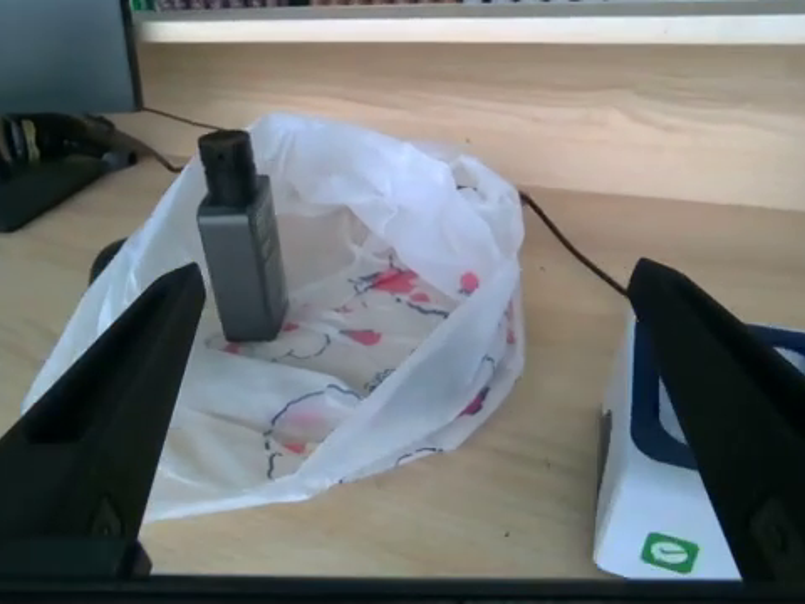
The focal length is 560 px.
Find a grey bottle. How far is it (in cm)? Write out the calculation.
Location: (240, 244)
Edge pixels: (222, 132), (255, 341)
Size in the image = sqrt((255 - 222)^2 + (341 - 132)^2) = 212 px
Real size: about 13.7 cm
Distance from the camera = focal length * real size / size in the image = 560 * 13.7 / 212 = 36.2 cm
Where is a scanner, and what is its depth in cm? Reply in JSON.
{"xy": [685, 487], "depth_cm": 20.7}
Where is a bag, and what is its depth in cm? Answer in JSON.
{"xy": [401, 385], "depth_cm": 29.3}
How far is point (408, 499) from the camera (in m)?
0.278
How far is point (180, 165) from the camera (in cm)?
69.3
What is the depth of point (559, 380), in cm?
34.2
